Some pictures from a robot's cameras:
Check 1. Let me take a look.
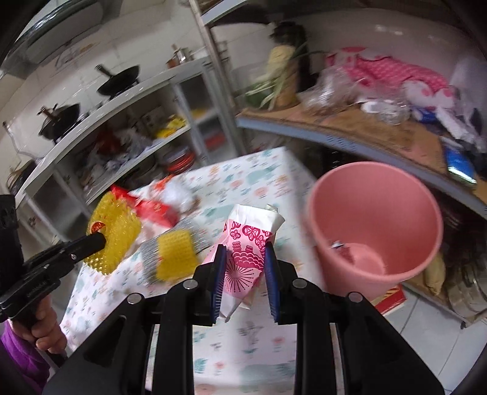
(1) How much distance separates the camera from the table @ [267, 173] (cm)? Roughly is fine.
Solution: About 35 cm.
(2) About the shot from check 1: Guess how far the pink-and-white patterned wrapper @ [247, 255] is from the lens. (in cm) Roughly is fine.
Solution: 12 cm.
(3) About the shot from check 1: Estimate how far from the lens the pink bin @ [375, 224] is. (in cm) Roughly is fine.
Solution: Its depth is about 33 cm.
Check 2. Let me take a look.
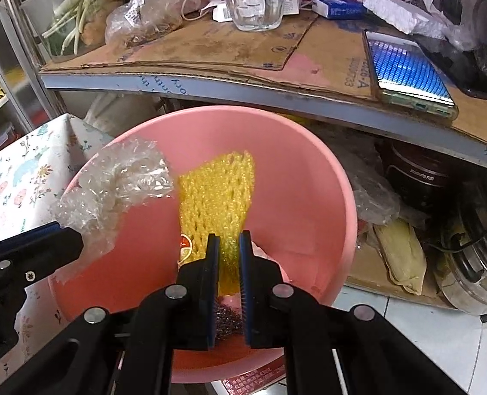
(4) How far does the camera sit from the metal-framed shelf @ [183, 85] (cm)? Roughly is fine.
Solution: I'd estimate 28 cm.
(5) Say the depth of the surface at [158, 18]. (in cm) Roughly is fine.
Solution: I'd estimate 29 cm.
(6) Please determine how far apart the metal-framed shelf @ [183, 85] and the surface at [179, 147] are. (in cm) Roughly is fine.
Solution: Just about 9 cm.
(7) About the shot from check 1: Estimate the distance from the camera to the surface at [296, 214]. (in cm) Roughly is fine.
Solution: It's 27 cm away.
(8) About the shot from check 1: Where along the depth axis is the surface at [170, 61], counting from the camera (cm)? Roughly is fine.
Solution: The surface at [170, 61] sits about 101 cm away.
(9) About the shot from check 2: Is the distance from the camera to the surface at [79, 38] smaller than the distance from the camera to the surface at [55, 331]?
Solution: No
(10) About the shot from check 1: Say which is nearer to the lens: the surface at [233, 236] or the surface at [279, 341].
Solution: Going with the surface at [233, 236].
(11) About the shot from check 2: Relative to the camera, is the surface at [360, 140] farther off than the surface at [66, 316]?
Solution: Yes
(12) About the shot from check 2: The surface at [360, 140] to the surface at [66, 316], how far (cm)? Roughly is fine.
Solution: Best guess: 54 cm.
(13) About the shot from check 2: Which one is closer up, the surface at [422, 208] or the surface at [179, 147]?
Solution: The surface at [179, 147] is closer to the camera.
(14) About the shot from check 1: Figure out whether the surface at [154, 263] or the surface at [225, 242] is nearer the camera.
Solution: Should be the surface at [225, 242].
